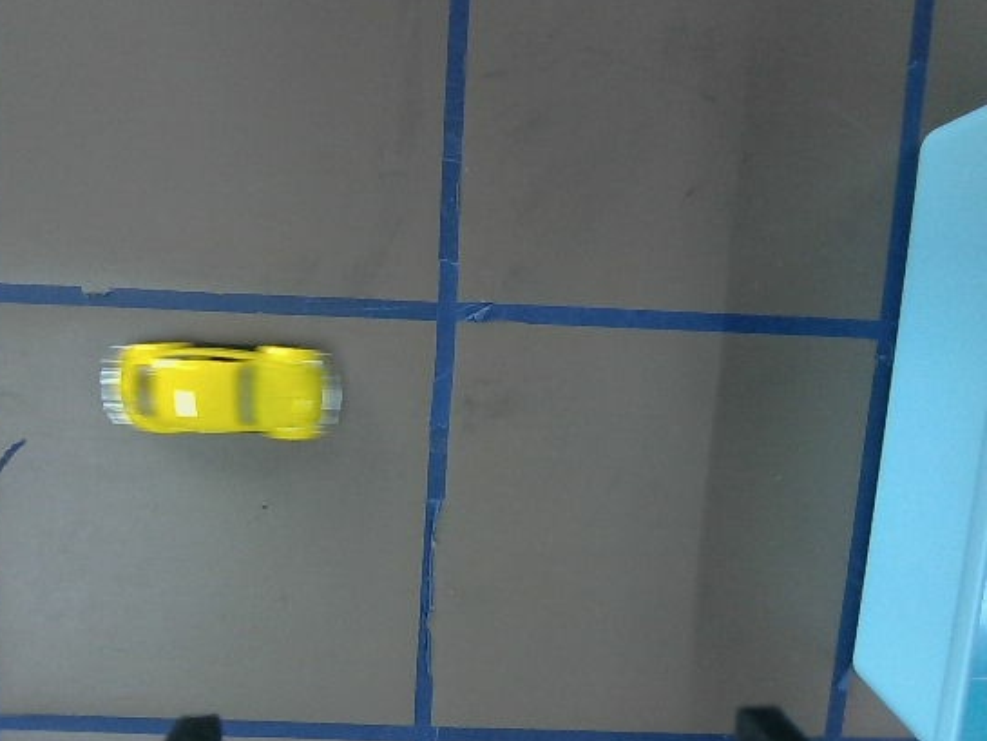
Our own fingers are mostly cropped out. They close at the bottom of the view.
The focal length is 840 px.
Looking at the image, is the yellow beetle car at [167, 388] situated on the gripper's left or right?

left

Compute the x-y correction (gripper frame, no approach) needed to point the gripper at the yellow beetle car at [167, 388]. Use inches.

5.4 in to the left, 2.1 in up

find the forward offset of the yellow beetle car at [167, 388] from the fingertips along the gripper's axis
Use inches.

10.6 in

